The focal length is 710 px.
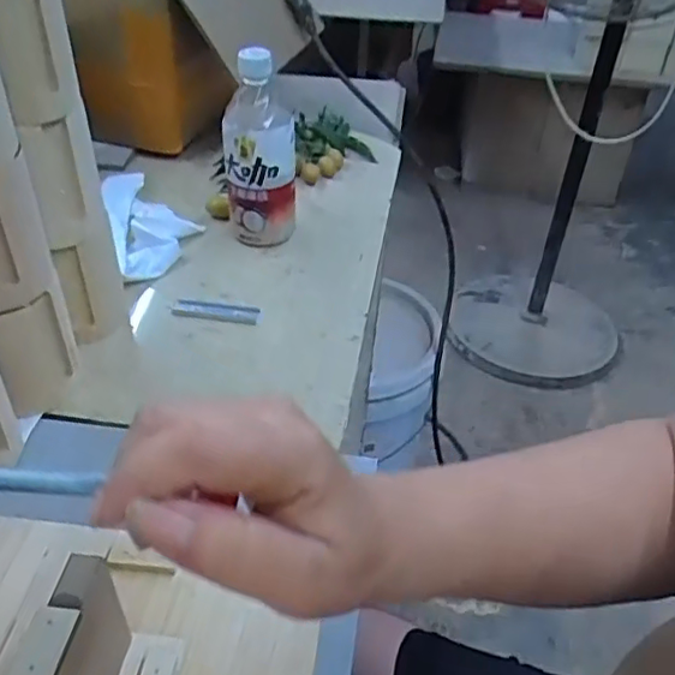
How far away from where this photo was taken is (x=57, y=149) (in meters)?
0.503

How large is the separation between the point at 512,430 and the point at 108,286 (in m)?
1.066

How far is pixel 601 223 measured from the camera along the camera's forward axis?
2.107 metres

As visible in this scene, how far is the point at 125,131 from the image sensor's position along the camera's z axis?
33.71 inches

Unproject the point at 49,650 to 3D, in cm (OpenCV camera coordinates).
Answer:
(-11.5, 12.5, 28.3)

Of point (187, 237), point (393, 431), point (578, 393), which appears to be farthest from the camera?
point (578, 393)

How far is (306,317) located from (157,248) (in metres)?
0.166

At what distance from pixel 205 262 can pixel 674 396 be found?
133.5 cm

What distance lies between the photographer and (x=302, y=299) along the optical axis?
662 millimetres

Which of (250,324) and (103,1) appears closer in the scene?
(250,324)

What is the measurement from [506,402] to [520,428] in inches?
2.67

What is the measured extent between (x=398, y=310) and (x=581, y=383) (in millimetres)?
667

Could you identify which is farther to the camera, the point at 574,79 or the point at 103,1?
the point at 574,79

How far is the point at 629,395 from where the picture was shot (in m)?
1.609

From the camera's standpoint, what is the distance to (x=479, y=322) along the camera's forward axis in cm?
166.1

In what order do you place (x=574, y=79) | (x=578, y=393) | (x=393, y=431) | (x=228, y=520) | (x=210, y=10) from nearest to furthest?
(x=228, y=520), (x=210, y=10), (x=393, y=431), (x=578, y=393), (x=574, y=79)

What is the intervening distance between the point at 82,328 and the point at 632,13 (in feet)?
4.197

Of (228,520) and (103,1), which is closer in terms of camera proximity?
(228,520)

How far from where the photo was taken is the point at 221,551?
0.197m

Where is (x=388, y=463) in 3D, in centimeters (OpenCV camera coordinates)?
(7.9, 19.4, 109.5)

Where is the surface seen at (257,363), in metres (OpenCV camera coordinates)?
(-0.068, 0.022, 0.600)

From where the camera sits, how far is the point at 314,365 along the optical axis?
23.41 inches

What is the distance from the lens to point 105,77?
812 mm
